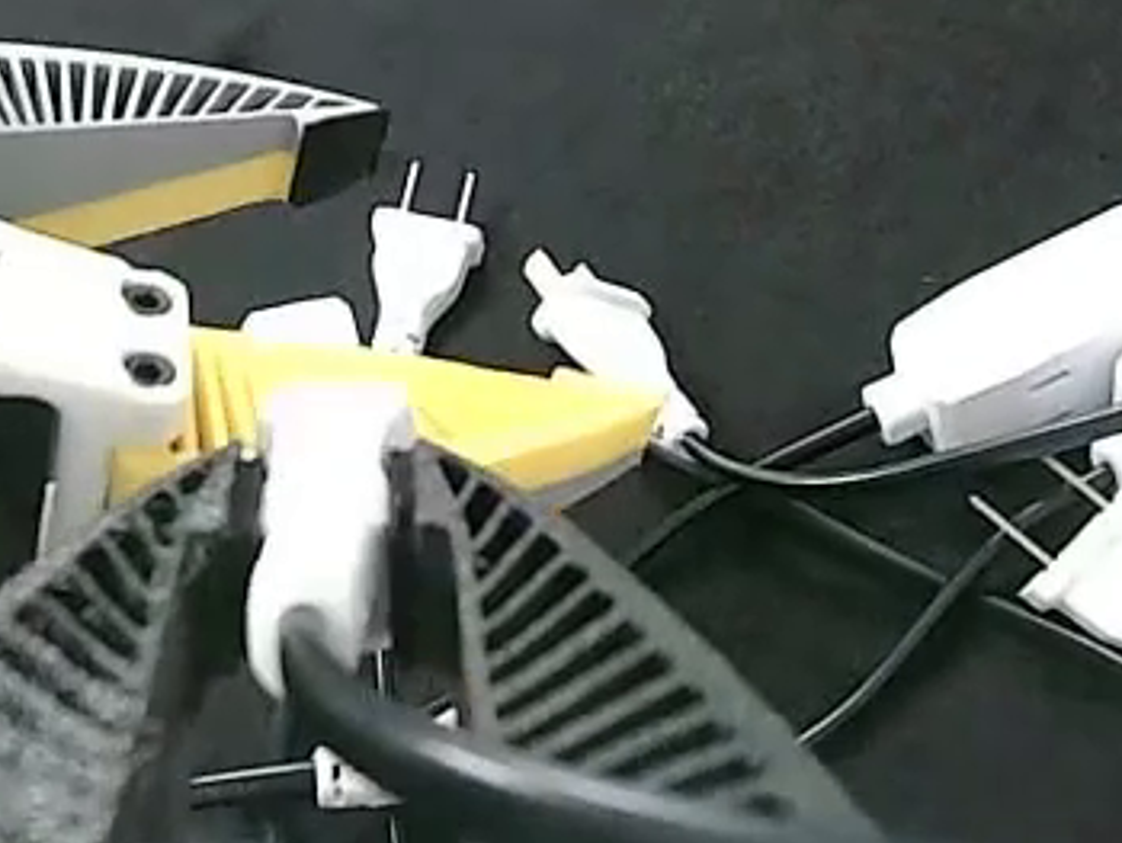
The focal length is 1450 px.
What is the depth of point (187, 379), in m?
0.14
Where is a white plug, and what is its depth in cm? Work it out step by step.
Position in the image: (424, 254)
Edges: (373, 258), (482, 258)
Span in the image = 482 - 373 = 109 px
Real span ≈ 2.3 cm
Distance = focal length · real span / span in the image = 1450 · 2.3 / 109 = 30.6 cm
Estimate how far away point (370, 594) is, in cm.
11.5
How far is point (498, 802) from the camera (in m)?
0.09
